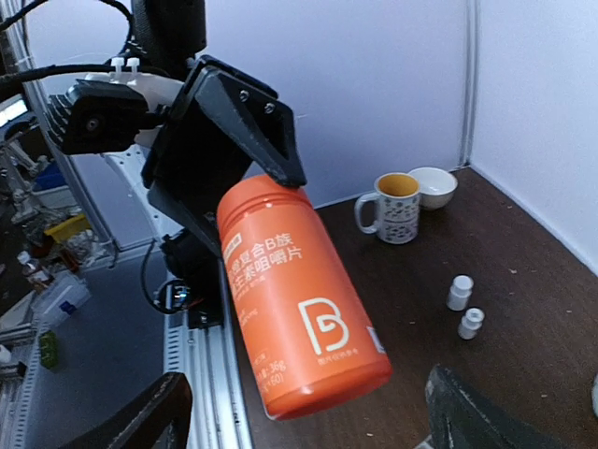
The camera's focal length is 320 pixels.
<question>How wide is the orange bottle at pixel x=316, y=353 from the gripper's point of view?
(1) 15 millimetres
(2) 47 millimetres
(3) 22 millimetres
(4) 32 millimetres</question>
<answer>(2)</answer>
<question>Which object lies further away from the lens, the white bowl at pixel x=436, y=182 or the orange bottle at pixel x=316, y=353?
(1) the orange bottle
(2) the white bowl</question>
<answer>(2)</answer>
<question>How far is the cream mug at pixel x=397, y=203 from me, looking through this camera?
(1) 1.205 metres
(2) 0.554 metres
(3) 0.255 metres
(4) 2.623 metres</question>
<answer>(2)</answer>
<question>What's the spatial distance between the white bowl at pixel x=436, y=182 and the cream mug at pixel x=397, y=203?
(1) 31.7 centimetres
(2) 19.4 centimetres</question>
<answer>(2)</answer>
